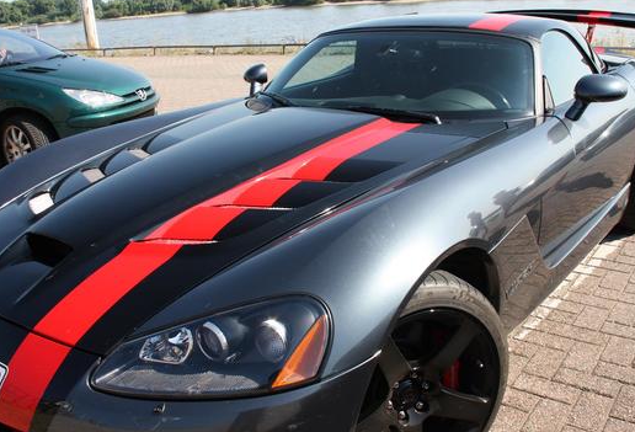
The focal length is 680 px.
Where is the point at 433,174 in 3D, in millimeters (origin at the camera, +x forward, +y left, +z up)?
(2186, -372, 134)

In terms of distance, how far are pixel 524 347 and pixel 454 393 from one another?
970 mm

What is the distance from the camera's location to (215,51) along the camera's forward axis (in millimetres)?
19766

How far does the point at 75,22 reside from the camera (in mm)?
33487

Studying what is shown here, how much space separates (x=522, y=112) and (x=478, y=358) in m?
1.18

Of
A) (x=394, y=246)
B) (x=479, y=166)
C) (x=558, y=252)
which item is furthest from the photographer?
(x=558, y=252)

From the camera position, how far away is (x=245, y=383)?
5.06 feet

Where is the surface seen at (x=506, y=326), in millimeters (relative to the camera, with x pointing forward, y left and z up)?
(2437, -674, -396)

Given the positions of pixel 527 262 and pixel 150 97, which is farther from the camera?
pixel 150 97

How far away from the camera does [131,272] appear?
183 cm

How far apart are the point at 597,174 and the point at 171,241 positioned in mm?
2034

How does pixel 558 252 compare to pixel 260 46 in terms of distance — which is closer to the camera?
pixel 558 252

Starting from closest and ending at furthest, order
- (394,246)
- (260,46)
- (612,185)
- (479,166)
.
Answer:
(394,246) < (479,166) < (612,185) < (260,46)

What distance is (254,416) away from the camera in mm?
1523

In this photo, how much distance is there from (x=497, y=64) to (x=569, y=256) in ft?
2.93

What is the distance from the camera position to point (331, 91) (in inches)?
127

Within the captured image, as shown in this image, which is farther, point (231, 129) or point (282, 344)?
point (231, 129)

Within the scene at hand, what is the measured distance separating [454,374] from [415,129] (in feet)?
3.27

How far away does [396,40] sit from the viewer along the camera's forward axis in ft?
10.9

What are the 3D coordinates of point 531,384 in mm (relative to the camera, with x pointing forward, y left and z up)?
(2627, -821, -649)

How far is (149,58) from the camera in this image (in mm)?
19370

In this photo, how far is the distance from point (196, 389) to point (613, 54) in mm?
4241

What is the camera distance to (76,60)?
6.40 metres
